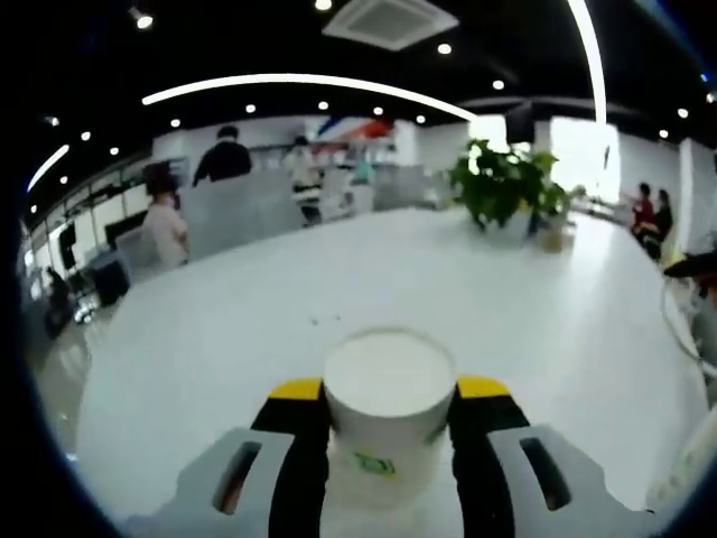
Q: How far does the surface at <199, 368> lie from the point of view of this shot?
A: Estimated at 22 centimeters.
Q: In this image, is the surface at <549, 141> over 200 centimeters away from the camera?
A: Yes
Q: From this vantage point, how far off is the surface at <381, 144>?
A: About 537 centimeters from the camera.
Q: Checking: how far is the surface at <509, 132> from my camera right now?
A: 168 centimeters.
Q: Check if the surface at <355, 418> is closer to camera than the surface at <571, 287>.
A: Yes
